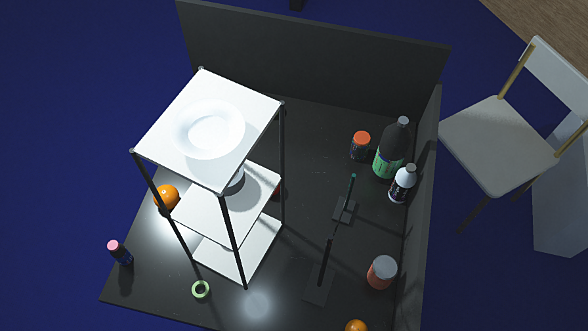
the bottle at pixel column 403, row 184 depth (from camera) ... 1.40 m
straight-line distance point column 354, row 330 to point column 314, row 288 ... 0.17 m
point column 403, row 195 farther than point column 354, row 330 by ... 0.21 m
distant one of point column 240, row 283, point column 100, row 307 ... point column 100, row 307
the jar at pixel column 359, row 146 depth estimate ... 1.51 m
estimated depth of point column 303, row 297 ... 1.34 m
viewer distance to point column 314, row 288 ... 1.35 m
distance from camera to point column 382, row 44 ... 1.40 m
